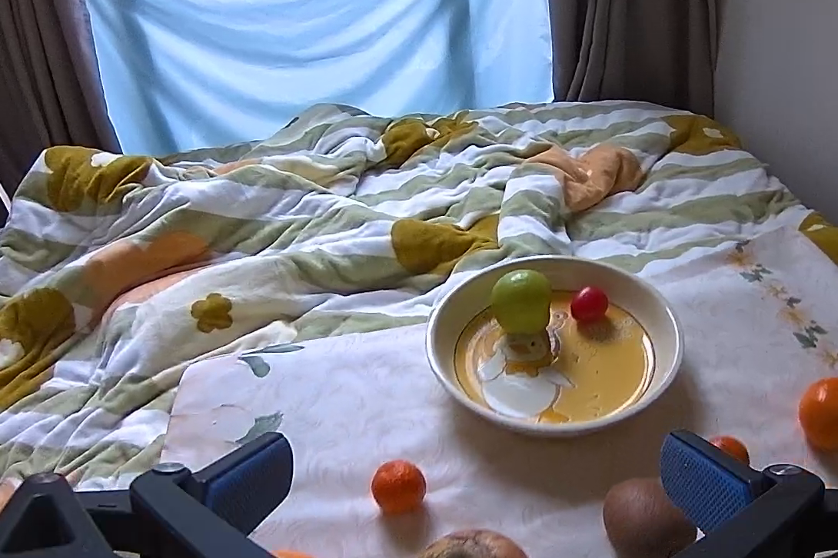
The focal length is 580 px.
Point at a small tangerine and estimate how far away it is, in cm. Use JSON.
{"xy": [399, 486], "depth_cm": 34.6}
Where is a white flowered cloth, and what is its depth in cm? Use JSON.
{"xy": [337, 416], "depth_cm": 42.6}
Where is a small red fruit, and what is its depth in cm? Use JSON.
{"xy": [589, 302], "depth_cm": 47.0}
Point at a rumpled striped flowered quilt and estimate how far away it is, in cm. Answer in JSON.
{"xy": [207, 231], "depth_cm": 91.6}
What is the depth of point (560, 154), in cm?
105.9
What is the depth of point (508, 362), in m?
0.453
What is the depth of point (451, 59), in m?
1.523
